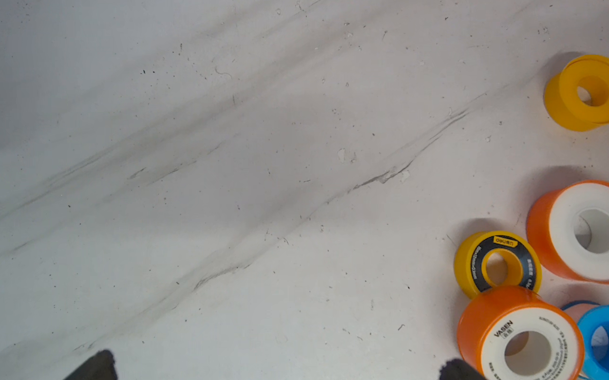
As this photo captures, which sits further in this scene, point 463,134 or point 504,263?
point 463,134

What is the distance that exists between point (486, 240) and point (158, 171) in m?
0.274

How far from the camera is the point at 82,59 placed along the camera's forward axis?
0.297m

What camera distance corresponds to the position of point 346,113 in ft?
0.941

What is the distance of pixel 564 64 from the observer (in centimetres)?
29.5

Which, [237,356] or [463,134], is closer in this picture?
[237,356]

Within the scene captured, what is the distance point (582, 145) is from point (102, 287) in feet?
1.377

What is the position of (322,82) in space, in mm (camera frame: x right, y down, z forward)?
(15, -90, 292)

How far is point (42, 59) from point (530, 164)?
1.487 feet

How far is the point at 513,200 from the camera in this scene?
0.900 feet

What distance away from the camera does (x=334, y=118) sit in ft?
0.938

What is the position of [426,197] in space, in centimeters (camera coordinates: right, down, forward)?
(10.1, 0.6, 27.4)

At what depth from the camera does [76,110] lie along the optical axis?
0.288m

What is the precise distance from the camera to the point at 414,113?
287 mm

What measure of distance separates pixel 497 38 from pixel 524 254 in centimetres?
18.0

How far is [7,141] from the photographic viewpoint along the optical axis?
28.3 cm

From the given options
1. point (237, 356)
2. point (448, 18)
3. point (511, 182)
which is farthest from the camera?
point (448, 18)

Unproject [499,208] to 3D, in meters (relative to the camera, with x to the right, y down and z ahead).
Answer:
(0.160, 0.015, 0.273)

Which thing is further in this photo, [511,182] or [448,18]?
[448,18]

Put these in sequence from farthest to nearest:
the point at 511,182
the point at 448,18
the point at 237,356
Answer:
the point at 448,18
the point at 511,182
the point at 237,356

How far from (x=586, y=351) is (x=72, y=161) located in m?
0.431

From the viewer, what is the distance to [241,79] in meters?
0.292

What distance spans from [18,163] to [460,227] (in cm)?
39.3
